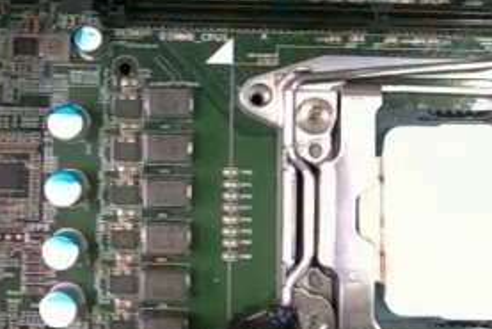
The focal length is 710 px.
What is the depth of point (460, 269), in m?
0.16
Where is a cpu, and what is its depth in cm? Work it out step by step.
Pixel: (462, 221)
Edges: (476, 123), (476, 319)
Size in the image = 319 − 123 = 196 px
Real size ≈ 4.4 cm
Distance from the camera = focal length × real size / size in the image = 710 × 4.4 / 196 = 15.9 cm
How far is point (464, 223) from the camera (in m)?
0.16
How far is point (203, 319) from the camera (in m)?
0.16
